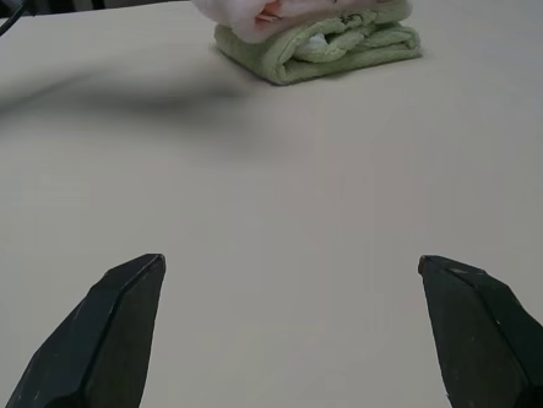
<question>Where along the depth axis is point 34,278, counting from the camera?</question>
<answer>0.237 m</answer>
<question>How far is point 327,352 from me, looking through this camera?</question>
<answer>0.208 m</answer>
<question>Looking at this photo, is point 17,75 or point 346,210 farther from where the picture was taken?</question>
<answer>point 17,75</answer>
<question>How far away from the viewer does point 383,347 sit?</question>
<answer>0.211 m</answer>
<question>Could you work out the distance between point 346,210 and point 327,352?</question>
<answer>0.105 m</answer>
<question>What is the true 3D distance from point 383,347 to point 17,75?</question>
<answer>0.420 m</answer>
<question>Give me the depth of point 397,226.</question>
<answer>0.281 m</answer>
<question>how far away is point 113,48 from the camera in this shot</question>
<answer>0.513 m</answer>
